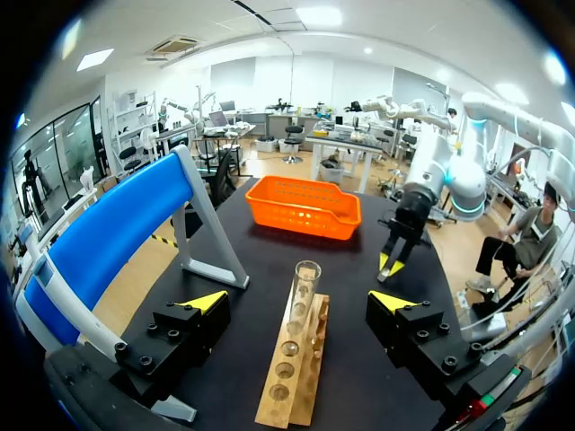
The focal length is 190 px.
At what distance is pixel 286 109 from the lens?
12.967 feet

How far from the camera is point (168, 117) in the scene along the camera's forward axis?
2035mm

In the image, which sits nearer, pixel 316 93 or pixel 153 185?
pixel 153 185

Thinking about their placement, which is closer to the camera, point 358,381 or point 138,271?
point 358,381

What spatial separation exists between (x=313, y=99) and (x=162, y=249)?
15.553 feet

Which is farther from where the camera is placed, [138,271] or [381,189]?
[381,189]

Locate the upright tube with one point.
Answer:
(304, 285)

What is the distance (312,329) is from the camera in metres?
0.282

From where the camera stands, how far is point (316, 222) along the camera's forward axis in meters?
0.460

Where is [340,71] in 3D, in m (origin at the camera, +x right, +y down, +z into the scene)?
(1.113, -3.874, 3.564)

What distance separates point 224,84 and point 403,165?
5.479 m

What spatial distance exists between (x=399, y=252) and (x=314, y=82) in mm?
5088

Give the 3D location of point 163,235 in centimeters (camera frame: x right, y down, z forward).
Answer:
(-130.2, 10.7, 154.4)

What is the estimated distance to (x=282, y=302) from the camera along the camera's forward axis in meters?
0.339

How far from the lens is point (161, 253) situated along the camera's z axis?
136.8 cm

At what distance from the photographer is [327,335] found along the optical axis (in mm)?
288

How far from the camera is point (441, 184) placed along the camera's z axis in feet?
1.116

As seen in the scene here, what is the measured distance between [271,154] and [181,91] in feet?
11.931
